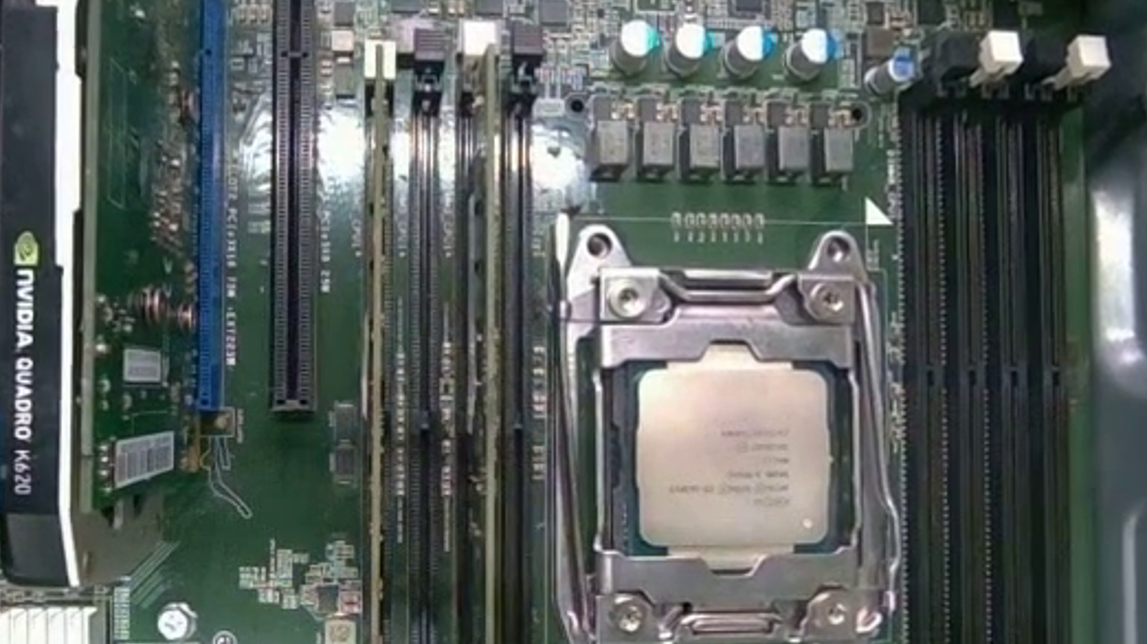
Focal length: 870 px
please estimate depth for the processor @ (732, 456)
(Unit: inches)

The estimated depth of the processor @ (732, 456) from the camera is 7.5 inches.

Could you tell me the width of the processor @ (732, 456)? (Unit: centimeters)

The processor @ (732, 456) has a width of 4.4 centimeters.

